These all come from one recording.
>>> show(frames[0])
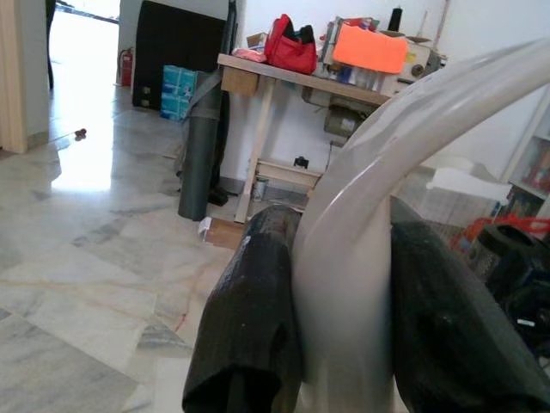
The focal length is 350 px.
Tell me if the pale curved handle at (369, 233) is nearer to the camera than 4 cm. no
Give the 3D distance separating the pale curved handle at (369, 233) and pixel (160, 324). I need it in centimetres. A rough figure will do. 102
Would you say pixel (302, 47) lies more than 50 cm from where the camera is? yes
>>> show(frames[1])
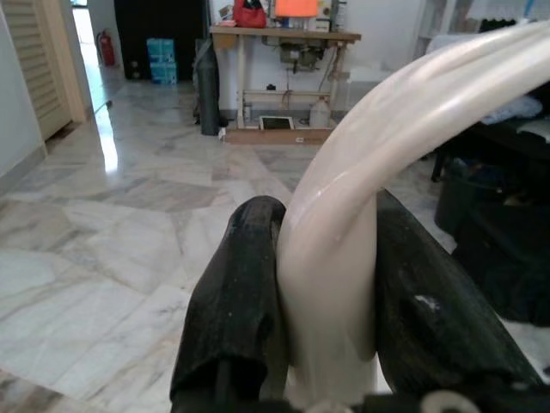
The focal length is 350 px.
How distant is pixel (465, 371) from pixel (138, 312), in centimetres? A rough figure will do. 108
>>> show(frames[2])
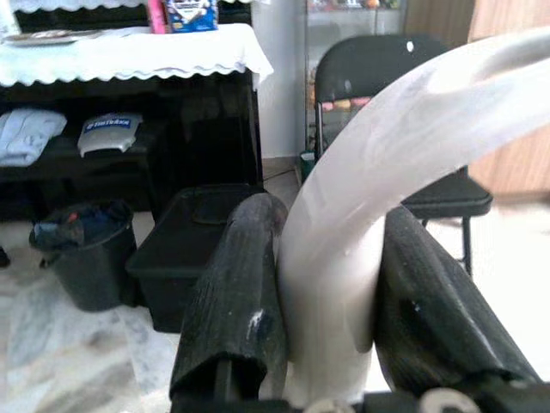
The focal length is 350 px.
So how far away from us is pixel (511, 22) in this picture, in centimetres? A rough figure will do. 106
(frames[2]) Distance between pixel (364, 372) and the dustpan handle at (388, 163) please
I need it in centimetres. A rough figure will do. 5
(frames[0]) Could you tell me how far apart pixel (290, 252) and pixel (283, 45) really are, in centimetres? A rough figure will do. 136
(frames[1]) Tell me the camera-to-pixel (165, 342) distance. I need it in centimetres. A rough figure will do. 94
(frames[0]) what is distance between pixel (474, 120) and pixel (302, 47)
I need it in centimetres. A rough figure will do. 135
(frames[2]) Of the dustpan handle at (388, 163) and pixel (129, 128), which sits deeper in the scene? pixel (129, 128)
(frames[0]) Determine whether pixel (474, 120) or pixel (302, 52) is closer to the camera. pixel (474, 120)
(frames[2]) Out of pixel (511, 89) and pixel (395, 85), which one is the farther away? pixel (395, 85)
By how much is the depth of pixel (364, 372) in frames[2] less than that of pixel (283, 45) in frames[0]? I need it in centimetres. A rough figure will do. 122
